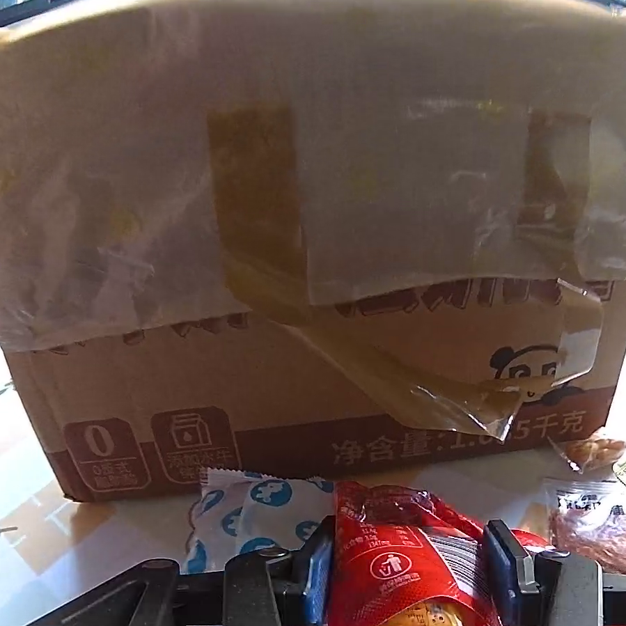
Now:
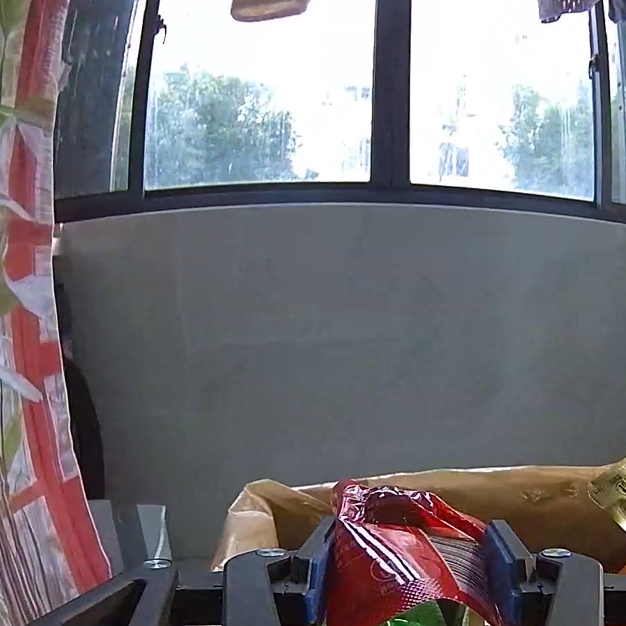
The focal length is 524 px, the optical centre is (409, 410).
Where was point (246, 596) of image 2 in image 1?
on the gripper
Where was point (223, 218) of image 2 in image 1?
hidden
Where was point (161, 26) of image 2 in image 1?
out of view
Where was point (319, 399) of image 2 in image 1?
hidden
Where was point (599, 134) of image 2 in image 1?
out of view
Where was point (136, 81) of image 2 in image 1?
out of view
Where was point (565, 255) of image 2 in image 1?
hidden
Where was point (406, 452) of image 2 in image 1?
hidden
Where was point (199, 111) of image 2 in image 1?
out of view
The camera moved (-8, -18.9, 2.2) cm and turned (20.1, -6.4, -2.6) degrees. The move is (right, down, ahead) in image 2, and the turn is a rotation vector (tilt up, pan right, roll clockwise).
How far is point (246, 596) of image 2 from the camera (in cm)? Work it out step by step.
Same point in image 1: it moves with the camera, so can't triangulate
Depth by eye ≈ 8.4 cm
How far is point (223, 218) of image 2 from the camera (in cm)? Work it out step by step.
Same point in image 1: hidden, so can't triangulate
Depth by eye ≈ 118.8 cm
